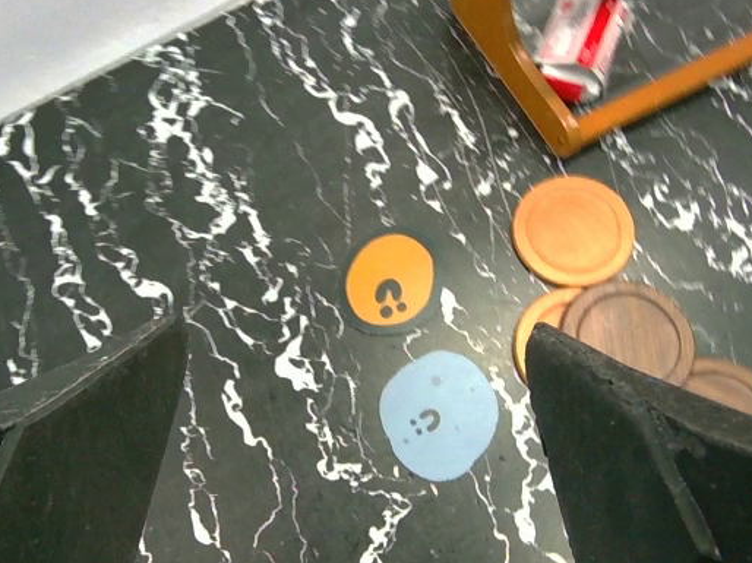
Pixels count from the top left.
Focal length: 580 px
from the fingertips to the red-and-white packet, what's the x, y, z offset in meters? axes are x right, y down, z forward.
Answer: (0.185, -0.213, 0.302)
